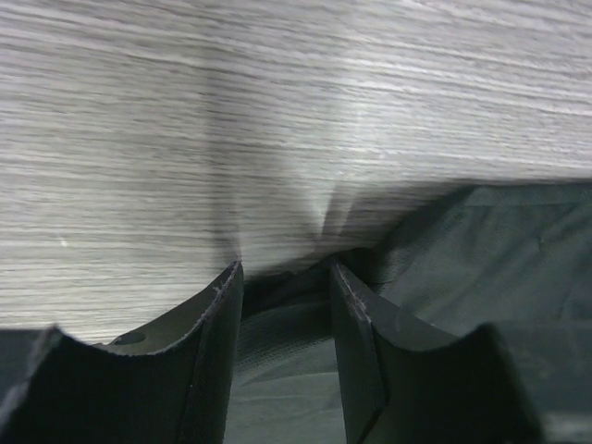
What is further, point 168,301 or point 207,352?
point 168,301

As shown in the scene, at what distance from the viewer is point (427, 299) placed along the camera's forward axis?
0.598 feet

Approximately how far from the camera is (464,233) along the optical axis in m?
0.167

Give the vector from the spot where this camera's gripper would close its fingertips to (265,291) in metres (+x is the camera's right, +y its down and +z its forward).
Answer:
(-0.010, 0.012, 0.012)

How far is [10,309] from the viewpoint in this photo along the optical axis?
137 mm

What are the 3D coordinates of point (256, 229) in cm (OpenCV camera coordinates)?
(-1.6, 0.2, 14.5)

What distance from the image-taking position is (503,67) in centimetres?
13.4

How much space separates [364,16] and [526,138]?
0.296 feet

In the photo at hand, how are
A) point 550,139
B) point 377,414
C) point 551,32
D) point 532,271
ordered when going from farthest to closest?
point 532,271, point 550,139, point 551,32, point 377,414

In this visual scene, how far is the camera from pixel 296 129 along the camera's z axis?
128 mm

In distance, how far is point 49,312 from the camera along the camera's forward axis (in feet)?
0.464

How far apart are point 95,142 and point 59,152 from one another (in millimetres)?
11

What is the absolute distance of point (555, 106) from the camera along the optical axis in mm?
148

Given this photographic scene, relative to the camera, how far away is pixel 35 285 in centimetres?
13.4

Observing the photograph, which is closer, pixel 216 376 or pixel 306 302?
pixel 216 376

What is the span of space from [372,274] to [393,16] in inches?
3.98

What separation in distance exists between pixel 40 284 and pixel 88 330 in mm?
28

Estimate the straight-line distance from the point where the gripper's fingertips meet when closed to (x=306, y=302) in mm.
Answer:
22

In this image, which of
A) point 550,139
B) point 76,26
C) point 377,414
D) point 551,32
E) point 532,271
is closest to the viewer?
point 377,414

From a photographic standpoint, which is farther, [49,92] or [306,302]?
[306,302]

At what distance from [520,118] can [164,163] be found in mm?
140

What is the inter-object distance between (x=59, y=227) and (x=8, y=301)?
3.9 centimetres

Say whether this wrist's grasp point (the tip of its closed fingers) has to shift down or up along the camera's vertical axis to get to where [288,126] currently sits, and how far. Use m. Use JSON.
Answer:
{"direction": "up", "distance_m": 0.052}

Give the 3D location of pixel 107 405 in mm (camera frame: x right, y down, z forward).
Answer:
(-23, 22, 43)

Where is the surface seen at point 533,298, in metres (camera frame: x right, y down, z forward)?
(0.134, 0.042, 0.204)

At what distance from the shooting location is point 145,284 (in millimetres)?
145

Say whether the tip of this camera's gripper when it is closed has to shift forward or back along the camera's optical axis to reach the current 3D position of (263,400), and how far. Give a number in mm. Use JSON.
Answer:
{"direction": "forward", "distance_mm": 50}
